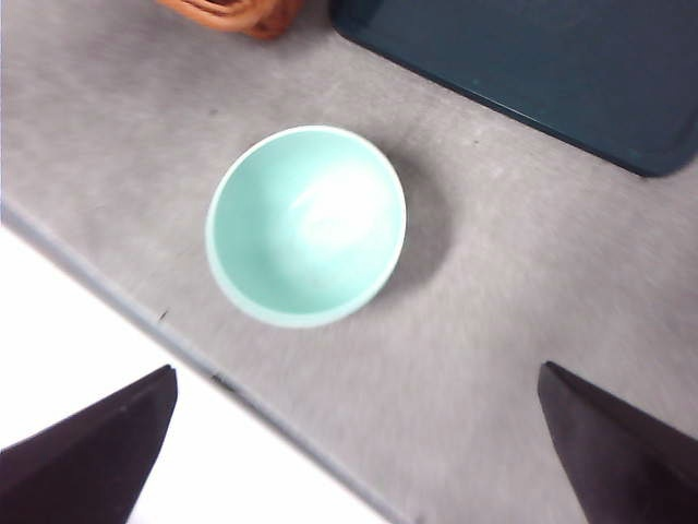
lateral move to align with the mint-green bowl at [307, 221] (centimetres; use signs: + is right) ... -3
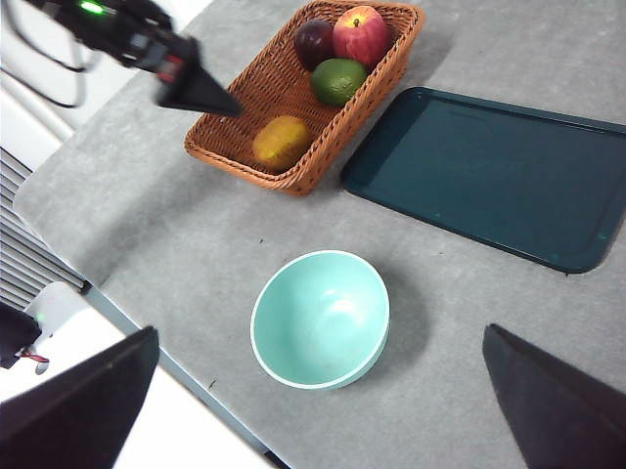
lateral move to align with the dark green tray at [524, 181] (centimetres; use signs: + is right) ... 19
